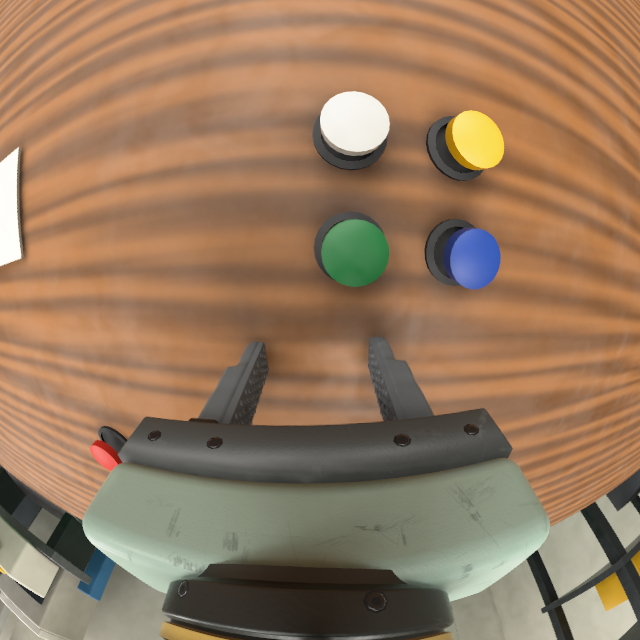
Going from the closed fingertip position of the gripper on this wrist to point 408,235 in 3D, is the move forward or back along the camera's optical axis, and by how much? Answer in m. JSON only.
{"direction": "back", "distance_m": 0.025}

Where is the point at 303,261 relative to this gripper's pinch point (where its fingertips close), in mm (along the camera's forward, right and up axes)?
(-20, -7, 51)

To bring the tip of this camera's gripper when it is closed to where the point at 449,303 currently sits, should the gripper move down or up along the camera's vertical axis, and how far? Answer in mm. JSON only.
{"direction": "up", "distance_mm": 30}

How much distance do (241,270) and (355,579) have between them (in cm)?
14.2

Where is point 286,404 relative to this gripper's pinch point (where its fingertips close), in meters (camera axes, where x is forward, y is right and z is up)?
(0.014, -0.021, -0.036)

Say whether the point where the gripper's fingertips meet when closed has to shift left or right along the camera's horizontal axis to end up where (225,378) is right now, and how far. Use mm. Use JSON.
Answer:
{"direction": "left", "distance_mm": 42}

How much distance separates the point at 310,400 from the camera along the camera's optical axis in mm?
175

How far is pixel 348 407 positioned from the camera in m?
0.177

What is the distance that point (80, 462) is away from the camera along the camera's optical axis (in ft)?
0.751

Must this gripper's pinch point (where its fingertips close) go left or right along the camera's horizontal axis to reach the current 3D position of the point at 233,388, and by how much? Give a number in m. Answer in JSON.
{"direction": "left", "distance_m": 0.036}

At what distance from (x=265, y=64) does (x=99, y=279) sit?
17.0 cm

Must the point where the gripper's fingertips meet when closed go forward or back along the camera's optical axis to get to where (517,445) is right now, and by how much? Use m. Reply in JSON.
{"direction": "forward", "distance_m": 0.037}

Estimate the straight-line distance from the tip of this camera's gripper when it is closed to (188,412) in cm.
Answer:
11.0

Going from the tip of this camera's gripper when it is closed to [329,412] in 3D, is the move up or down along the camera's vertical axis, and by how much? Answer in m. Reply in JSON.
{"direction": "down", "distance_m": 0.042}

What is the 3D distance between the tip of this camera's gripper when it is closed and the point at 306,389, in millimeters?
26

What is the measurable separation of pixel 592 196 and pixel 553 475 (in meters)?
0.337

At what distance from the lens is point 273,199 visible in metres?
0.131

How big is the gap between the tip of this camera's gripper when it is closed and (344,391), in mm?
32

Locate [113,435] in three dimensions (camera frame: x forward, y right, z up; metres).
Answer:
(0.198, -0.200, -0.112)

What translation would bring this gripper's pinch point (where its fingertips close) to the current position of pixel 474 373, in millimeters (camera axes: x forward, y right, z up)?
(5, 108, -16)
